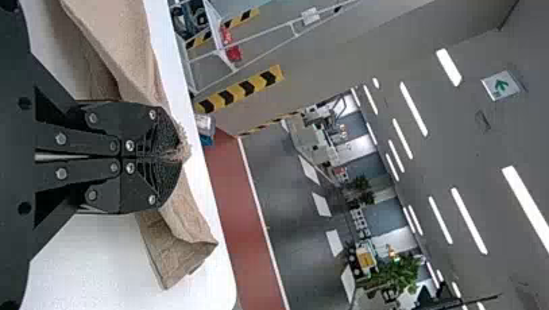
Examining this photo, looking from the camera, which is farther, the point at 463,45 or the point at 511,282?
the point at 511,282

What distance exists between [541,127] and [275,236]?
2722mm

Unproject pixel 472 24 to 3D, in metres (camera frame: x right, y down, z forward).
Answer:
(1.656, -1.087, 2.394)

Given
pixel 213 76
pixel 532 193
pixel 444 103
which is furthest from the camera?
pixel 444 103

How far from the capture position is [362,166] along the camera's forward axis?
13.496 meters

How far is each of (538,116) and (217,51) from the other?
2.788m

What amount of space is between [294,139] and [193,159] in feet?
21.655

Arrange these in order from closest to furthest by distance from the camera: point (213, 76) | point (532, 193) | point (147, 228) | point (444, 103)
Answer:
point (147, 228) < point (213, 76) < point (532, 193) < point (444, 103)

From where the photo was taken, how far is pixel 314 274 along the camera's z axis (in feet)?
13.991

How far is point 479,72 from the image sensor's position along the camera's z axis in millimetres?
3169

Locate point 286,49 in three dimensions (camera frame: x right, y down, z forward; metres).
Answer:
(0.095, -0.826, 2.282)

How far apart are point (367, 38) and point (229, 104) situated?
3.969 feet

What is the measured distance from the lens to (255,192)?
3.156 metres

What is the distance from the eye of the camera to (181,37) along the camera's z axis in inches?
107.16

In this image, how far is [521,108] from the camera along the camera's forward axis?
2702 millimetres

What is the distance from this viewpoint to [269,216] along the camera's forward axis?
3285 mm

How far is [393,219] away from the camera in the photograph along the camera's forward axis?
43.152 ft

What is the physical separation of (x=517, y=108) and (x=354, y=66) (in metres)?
1.717

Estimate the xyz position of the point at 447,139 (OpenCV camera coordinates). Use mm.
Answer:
(2974, -266, 4965)

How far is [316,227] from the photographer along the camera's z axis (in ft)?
18.697

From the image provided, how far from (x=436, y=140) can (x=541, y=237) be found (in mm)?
2678

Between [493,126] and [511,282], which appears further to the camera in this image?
[511,282]

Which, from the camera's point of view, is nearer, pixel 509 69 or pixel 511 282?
pixel 509 69
